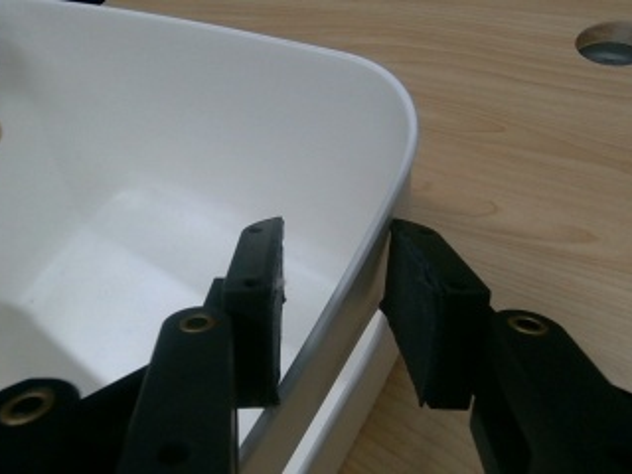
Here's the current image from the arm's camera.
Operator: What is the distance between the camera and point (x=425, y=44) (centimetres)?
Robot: 35.2
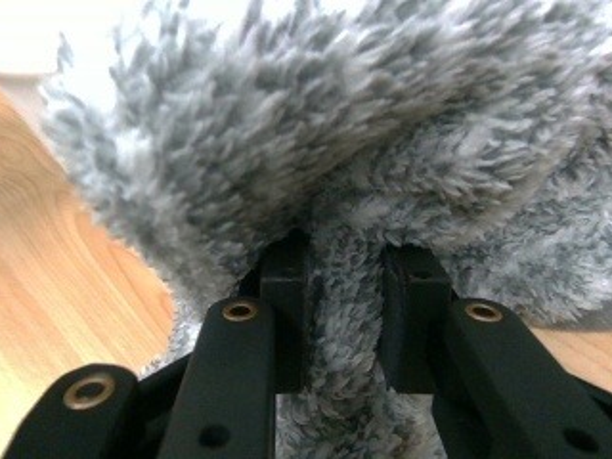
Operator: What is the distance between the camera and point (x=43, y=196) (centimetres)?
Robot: 26.2
